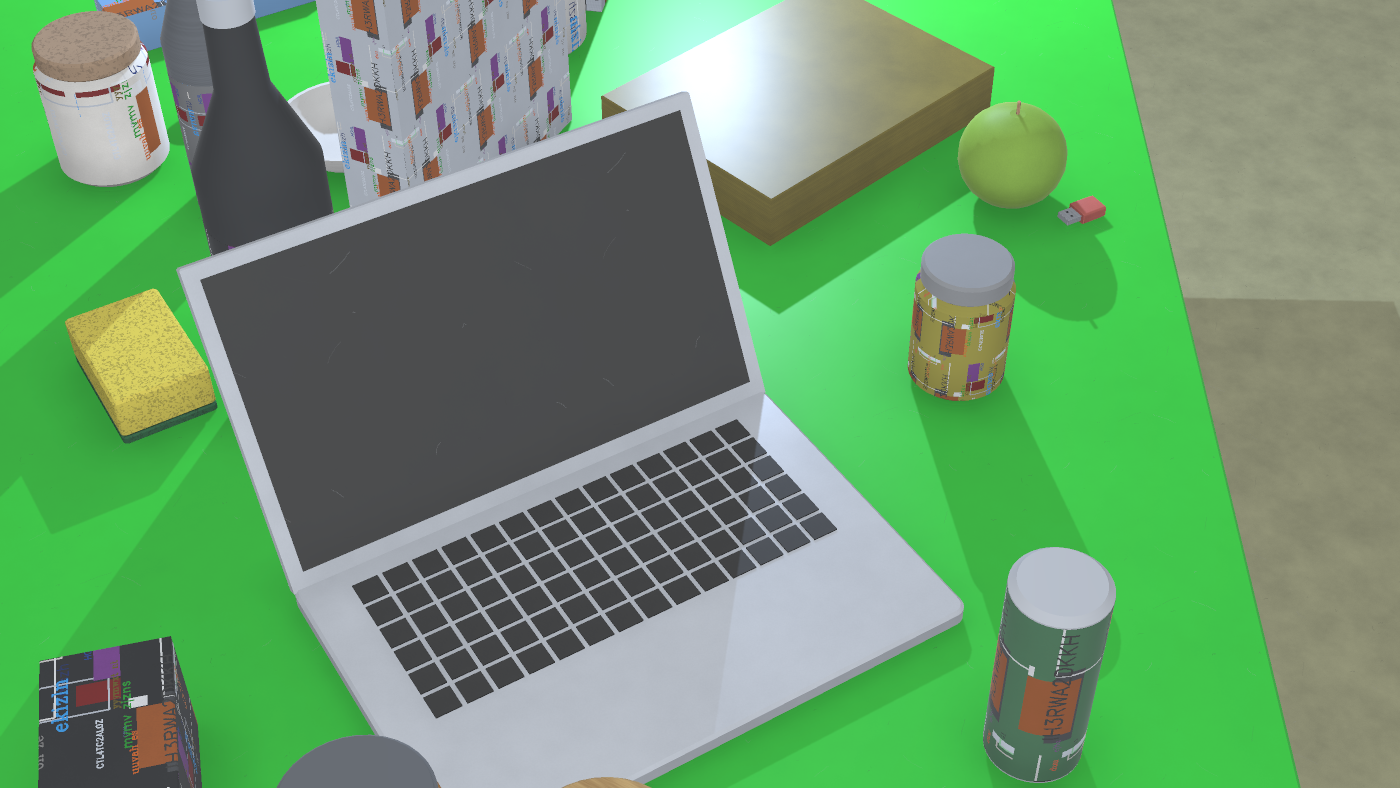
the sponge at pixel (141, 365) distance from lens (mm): 1186
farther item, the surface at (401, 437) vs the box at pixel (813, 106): box at pixel (813, 106)
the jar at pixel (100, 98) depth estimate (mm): 1328
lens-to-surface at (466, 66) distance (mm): 1274
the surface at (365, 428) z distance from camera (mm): 1080
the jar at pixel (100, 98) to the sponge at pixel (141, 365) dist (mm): 249
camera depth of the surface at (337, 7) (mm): 1179
